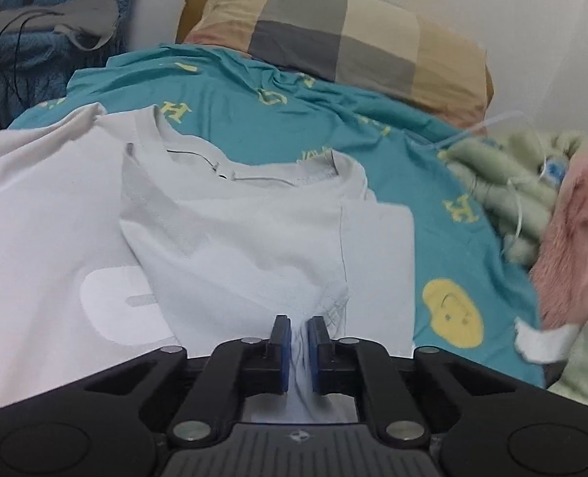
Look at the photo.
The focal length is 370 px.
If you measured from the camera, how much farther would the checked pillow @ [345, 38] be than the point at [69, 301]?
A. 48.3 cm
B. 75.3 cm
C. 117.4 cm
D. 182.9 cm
A. 48.3 cm
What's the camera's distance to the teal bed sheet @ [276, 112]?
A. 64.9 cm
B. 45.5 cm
B. 45.5 cm
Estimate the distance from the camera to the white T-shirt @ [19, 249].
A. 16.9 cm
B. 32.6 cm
A. 16.9 cm
